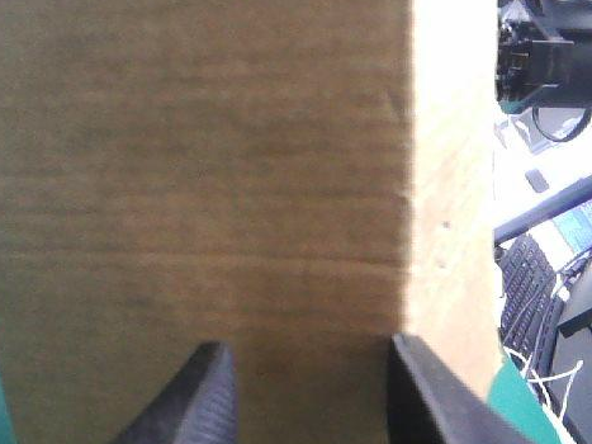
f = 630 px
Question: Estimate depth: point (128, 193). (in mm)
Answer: It's about 119 millimeters away.

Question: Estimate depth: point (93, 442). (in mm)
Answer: It's about 142 millimeters away.

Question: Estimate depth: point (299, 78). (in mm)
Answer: It's about 104 millimeters away.

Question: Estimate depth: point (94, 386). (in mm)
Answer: It's about 137 millimeters away.

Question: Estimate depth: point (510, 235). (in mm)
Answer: It's about 1170 millimeters away.

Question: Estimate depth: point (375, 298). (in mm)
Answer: It's about 112 millimeters away.

